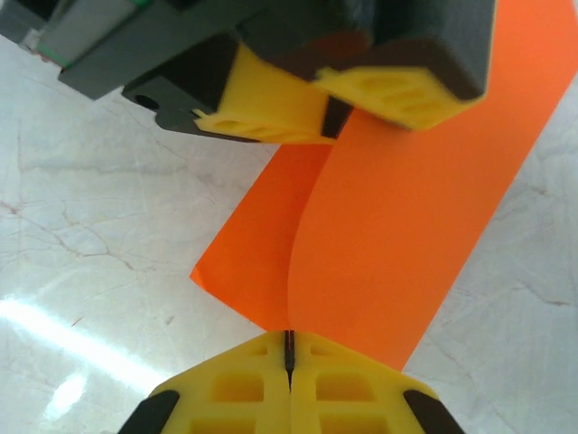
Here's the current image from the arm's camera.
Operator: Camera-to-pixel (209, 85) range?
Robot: 85 mm
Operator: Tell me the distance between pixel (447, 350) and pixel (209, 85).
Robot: 151 mm
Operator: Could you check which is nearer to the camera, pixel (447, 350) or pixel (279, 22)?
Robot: Pixel (279, 22)
